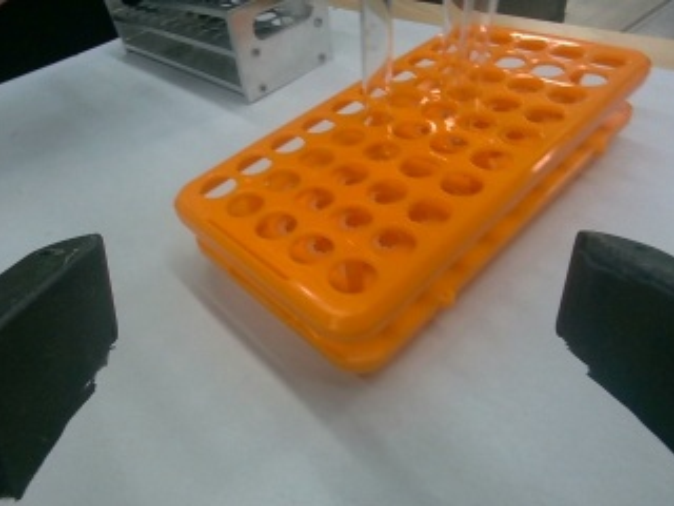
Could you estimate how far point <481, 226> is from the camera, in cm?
Around 18.9 centimetres

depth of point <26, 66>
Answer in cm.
Around 55.0 centimetres

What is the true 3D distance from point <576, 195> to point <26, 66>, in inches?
Around 25.0 inches

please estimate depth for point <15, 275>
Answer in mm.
Around 68 millimetres

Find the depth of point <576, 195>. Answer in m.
Around 0.262 metres

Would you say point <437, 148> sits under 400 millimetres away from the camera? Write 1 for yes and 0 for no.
1

